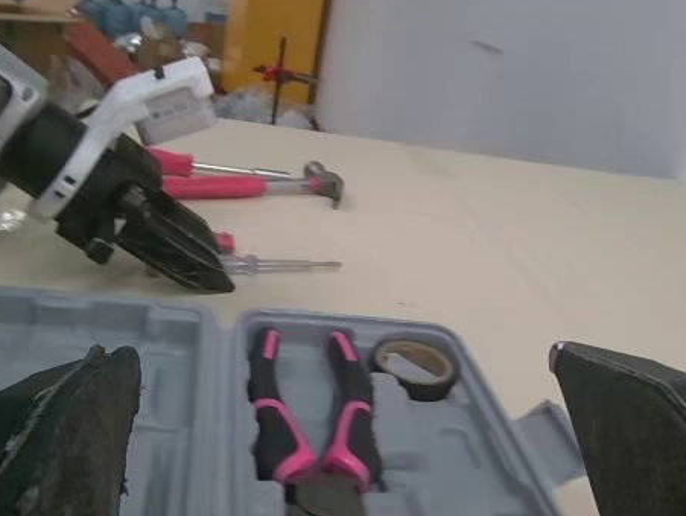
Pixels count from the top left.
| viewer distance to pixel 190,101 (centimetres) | 30.3 |
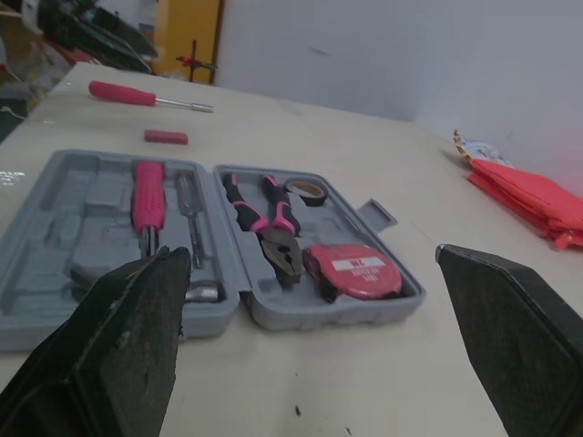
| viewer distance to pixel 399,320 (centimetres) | 24.5 |
